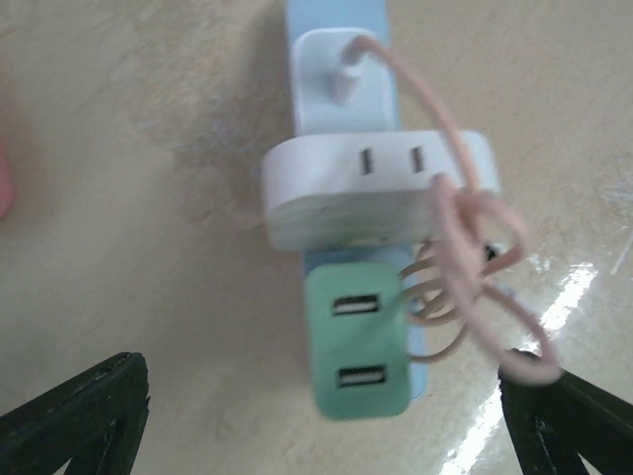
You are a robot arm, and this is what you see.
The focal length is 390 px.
**Question:** How wide must the gripper open to fit around the mint-green USB charger plug, in m?
**Answer:** 0.025 m

**Question:** Please report the distance between the lens and the white adapter at [341, 190]. Report lengths in m.
**Answer:** 0.093 m

**Question:** Estimate the actual length of the mint-green USB charger plug. Report lengths in m.
**Answer:** 0.040 m

